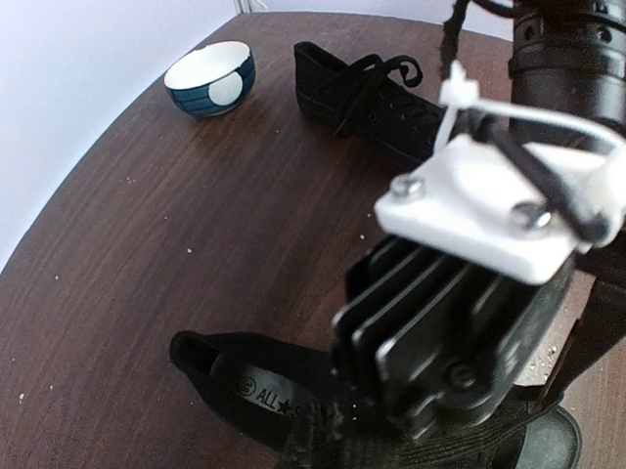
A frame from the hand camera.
The z-distance from the camera to pixel <306, 21> is 50.3 cm.
Pixel <80, 101> has a depth from the camera of 37.6 cm.
distance from pixel <80, 101> to pixel <74, 238> is roughly 23.7 cm
Between pixel <74, 238> and pixel <304, 246>, the greater distance from the camera belongs to pixel <74, 238>.
When pixel <125, 166> and pixel <425, 115> are compared by camera distance, the farther is pixel <125, 166>.
The camera sees pixel <54, 362> at a depth of 23.4 cm.
The distance separating pixel <425, 115> and pixel <54, 362> is roughly 41.9 cm.
The vector from pixel <125, 166> to pixel <306, 21> has a length of 40.6 cm.
